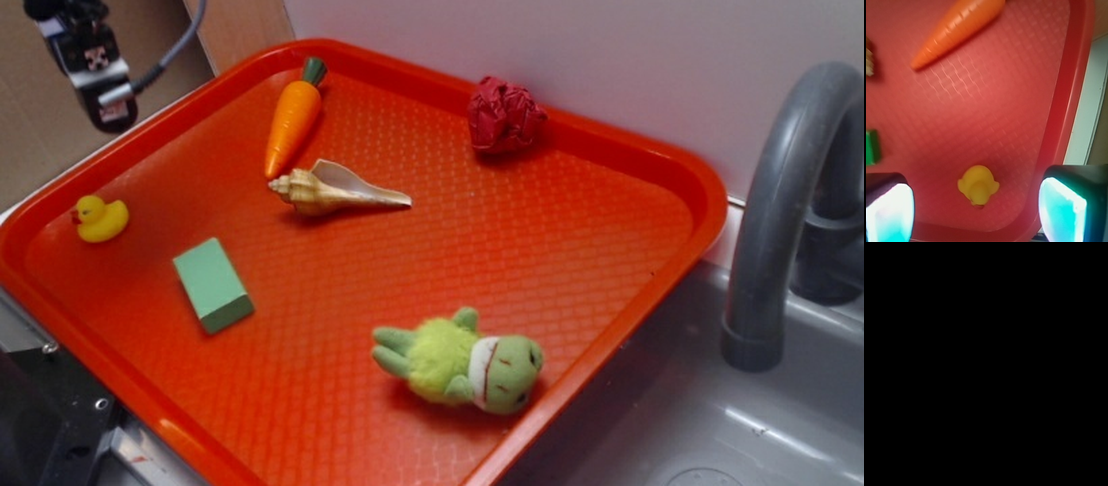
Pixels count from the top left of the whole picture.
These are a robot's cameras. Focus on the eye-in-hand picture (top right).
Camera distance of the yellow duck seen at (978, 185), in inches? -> about 5.5 in
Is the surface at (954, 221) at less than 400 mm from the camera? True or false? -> true
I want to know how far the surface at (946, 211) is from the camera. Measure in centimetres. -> about 15.6 cm
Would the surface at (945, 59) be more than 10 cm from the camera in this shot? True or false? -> true
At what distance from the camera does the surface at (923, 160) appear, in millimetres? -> about 147 mm
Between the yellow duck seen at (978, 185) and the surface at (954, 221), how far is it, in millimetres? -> about 56 mm
